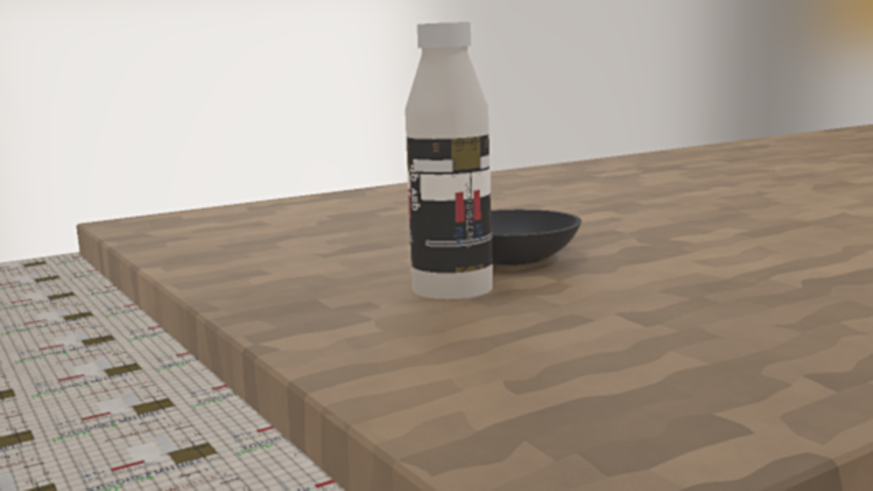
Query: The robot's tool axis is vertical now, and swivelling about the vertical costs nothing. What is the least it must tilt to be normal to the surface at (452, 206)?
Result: 90 deg
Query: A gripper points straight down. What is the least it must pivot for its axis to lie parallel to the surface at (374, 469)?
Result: 0 deg
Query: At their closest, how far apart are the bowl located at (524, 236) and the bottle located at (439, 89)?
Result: 13 mm
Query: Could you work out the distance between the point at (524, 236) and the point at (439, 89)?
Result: 115 mm
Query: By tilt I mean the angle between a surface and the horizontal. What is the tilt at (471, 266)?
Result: 89 deg
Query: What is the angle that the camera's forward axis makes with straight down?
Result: 78 deg
